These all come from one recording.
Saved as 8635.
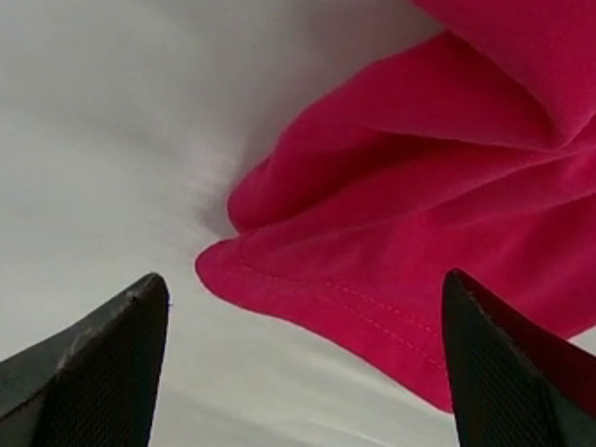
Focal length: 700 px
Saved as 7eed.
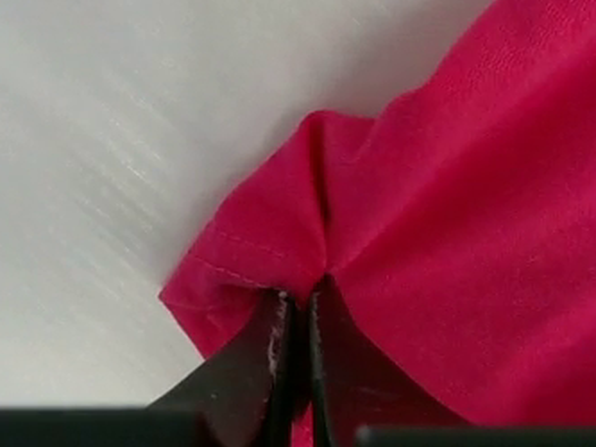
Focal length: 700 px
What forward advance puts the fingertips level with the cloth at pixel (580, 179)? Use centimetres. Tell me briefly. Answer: Close to 0.6 centimetres.
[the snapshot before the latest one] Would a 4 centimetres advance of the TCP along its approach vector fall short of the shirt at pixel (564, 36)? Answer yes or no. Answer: No.
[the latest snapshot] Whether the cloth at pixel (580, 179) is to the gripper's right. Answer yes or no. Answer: Yes.
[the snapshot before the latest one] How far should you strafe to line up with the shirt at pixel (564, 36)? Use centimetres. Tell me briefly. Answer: Roughly 4.7 centimetres right for the shirt at pixel (564, 36).
